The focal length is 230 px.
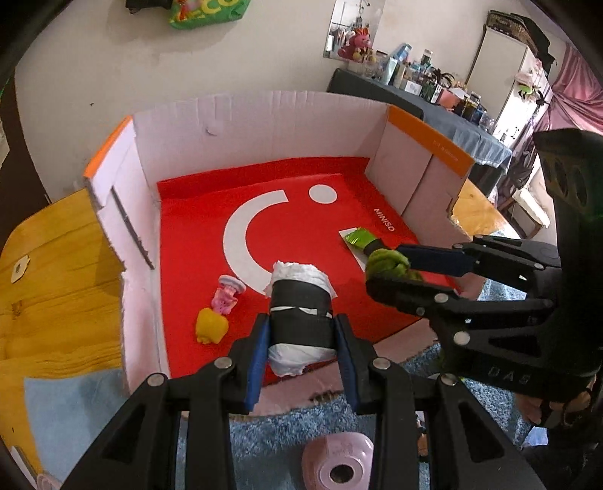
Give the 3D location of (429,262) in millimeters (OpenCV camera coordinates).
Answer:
(91, 2, 147)

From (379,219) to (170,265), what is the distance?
0.219m

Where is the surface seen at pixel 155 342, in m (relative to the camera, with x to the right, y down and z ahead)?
(-0.106, 0.059, 0.135)

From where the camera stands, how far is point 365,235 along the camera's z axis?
0.215 metres

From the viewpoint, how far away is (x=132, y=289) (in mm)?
125

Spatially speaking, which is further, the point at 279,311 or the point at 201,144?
the point at 201,144

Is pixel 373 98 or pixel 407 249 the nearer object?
pixel 407 249

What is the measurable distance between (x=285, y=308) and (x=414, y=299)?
6.9 cm

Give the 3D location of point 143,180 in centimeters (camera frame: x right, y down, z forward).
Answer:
(-15.3, -7.7, 17.5)

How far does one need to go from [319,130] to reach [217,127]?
10.9 centimetres

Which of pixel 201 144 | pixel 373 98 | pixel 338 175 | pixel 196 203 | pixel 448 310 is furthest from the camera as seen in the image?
pixel 373 98

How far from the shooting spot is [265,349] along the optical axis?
0.329 ft

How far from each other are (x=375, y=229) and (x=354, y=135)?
0.117 m

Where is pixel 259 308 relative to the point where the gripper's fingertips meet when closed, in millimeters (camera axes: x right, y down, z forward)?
(-31, 1, 39)

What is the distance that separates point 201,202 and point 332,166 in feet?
0.535

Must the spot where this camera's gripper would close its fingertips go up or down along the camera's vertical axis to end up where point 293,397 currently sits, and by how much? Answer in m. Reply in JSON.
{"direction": "down", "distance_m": 0.036}

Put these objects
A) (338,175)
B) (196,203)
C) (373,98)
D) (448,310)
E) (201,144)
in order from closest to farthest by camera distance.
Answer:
(448,310) → (201,144) → (196,203) → (338,175) → (373,98)

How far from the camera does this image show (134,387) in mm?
85

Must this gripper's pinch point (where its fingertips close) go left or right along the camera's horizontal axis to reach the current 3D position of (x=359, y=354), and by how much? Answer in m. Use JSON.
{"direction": "right", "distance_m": 0.023}

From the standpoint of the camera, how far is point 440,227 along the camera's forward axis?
0.207 meters

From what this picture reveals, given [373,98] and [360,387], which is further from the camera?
[373,98]

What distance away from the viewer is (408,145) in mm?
215

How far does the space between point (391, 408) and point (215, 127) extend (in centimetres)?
24.3

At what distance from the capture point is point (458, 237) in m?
0.188

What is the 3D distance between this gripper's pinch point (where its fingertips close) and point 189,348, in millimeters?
85

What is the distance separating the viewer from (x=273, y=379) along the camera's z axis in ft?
0.441

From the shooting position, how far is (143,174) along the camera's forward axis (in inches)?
6.97
